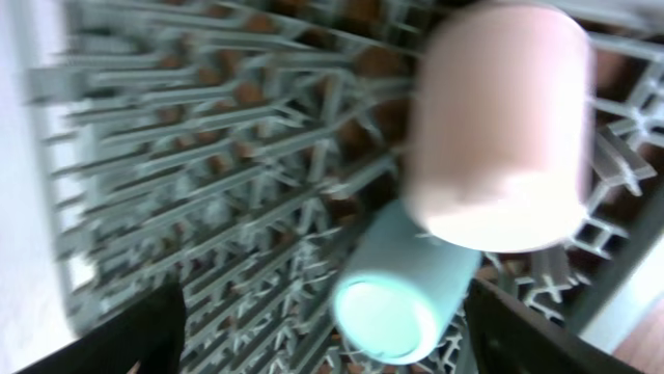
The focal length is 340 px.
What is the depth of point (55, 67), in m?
0.31
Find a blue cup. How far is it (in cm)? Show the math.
Position in the image: (399, 275)
Edge pixels: (350, 258), (451, 319)
Size in pixels = sqrt((451 - 350)^2 + (319 - 258)^2) = 118 px
True size ≈ 5.8 cm
Distance from the camera = focal length * true size / size in pixels = 340 * 5.8 / 118 = 16.7 cm
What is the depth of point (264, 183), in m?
0.31
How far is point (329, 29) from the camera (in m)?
0.23
